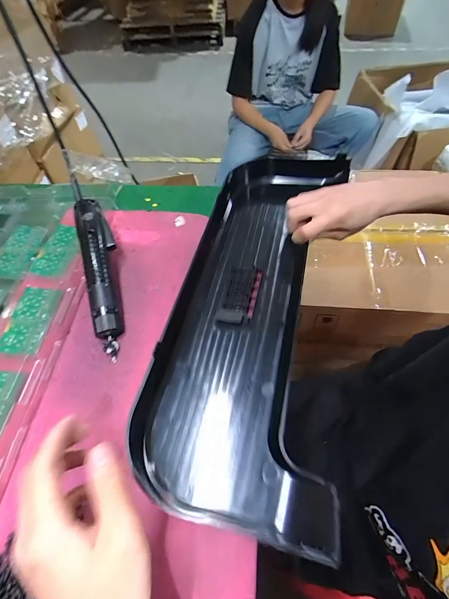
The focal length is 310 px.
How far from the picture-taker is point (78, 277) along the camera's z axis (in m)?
0.41

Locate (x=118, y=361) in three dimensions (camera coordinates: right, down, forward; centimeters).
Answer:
(-12.4, 7.3, 36.1)

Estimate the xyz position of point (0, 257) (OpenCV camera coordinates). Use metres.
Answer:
(-0.327, -0.061, 0.452)

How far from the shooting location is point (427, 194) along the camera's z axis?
393 millimetres

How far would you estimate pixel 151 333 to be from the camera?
377mm

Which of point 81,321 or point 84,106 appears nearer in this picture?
point 81,321

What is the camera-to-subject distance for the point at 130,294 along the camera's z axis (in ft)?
1.36

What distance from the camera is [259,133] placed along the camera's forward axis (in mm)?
1206

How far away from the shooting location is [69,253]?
43.9cm

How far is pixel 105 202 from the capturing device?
0.51 metres

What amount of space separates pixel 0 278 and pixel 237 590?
456 millimetres

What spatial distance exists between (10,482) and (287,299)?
0.34 m

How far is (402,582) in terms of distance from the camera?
1.125 feet

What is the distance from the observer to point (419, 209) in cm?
40.8

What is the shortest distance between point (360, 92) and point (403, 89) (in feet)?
0.50

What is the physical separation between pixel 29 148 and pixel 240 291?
1300 mm

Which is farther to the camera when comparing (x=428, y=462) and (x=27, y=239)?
(x=27, y=239)

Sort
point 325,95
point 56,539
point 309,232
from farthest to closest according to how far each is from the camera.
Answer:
point 325,95, point 309,232, point 56,539

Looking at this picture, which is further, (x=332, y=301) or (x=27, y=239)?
(x=332, y=301)

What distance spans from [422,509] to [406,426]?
0.09 m

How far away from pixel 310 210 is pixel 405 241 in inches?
20.84

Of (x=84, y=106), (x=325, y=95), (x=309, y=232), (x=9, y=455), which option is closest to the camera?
(x=9, y=455)

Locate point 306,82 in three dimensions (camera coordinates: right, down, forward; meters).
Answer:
(0.317, -0.835, 1.191)
